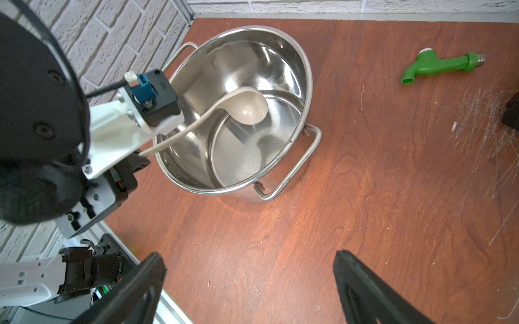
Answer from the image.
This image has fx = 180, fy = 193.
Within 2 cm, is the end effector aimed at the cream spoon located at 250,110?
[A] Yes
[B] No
[A]
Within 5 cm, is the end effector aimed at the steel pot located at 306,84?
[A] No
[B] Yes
[A]
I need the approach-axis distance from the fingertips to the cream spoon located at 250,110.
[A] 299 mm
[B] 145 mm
[A]
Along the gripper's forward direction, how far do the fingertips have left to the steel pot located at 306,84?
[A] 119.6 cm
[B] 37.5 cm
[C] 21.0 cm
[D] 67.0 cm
[C]
